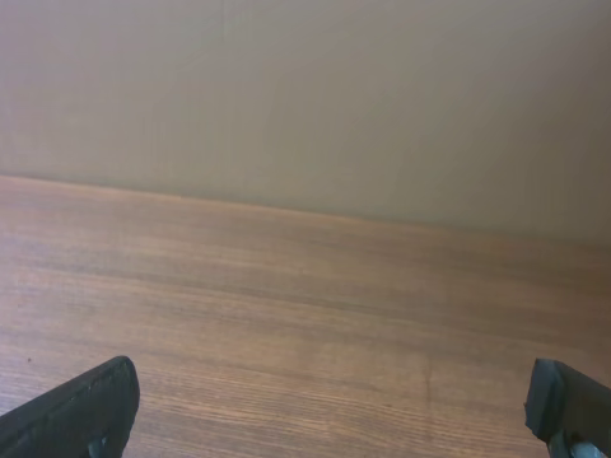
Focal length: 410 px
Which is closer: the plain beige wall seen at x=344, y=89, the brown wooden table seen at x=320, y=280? Looks like the brown wooden table.
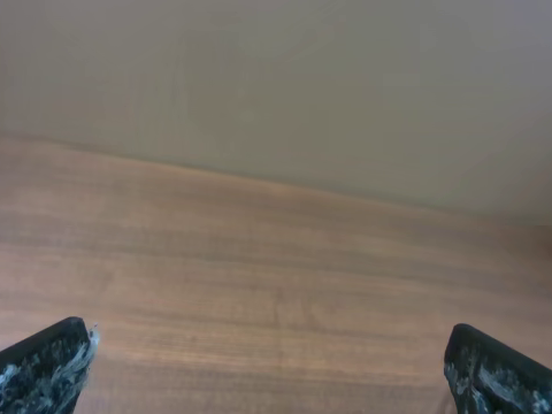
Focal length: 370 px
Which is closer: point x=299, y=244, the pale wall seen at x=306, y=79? Looks like point x=299, y=244.
